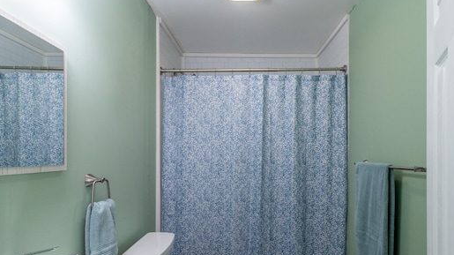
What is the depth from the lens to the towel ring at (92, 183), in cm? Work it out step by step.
Edges: (92, 174), (92, 206)
Actual size across the line of sight ≈ 14.5 cm
Size in the image = 206 - 174 = 32 px
Focal length ≈ 260 px
Depth = focal length * actual size / size in the image = 260 * 14.5 / 32 = 117.8 cm
